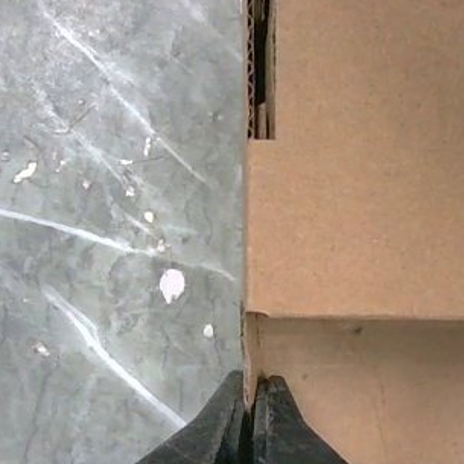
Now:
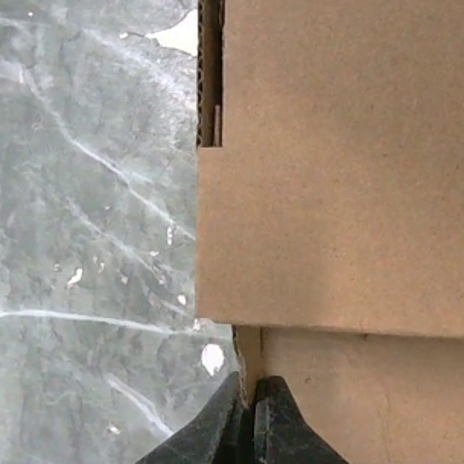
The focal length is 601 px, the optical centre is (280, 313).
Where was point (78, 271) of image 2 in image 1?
[31, 165]
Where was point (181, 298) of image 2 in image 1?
[148, 215]
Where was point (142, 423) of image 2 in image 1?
[78, 346]
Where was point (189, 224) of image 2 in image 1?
[171, 138]
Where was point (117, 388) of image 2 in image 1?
[55, 304]
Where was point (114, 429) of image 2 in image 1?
[43, 350]
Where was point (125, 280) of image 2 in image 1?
[86, 185]
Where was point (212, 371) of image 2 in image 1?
[169, 299]
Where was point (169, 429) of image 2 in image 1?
[109, 356]
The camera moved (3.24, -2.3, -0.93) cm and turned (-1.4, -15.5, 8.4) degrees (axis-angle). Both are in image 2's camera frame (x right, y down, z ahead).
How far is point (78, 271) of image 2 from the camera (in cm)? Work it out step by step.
Match in image 1: (31, 165)
Lens distortion: small
Without the rotation = (31, 165) rotated by (1.4, 15.5, -8.4) degrees = (187, 185)
Parallax in x = 187 - 78 = 109 px
Pixels from centre = 187 - 280 = -93 px
Depth = (focal length · move right - pixels from centre · move ahead) / parallax = (601 · 3.24 - (-93) · (-0.93)) / 109 = (1947.24 - 86.49) / 109 = 1860.75 / 109 = 17.1 cm
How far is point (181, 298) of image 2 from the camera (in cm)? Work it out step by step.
Match in image 1: (148, 215)
Lens distortion: small
Without the rotation = (148, 215) rotated by (1.4, 15.5, -8.4) degrees = (298, 211)
Parallax in x = 298 - 181 = 117 px
Pixels from centre = 298 - 280 = 18 px
Depth = (focal length · move right - pixels from centre · move ahead) / parallax = (601 · 3.24 - 18 · (-0.93)) / 117 = (1947.24 - (-16.74)) / 117 = 1963.98 / 117 = 16.8 cm
